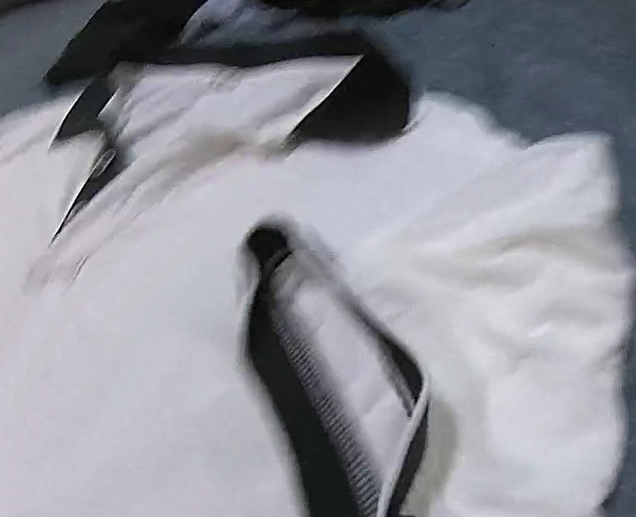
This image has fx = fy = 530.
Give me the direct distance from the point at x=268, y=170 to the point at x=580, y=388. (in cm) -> 16.6 cm
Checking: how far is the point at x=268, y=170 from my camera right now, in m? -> 0.245 m
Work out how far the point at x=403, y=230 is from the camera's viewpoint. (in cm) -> 19.2 cm
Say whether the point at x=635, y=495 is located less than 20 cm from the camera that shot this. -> Yes
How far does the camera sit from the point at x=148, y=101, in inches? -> 13.4 in
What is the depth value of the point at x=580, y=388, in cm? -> 13.9 cm
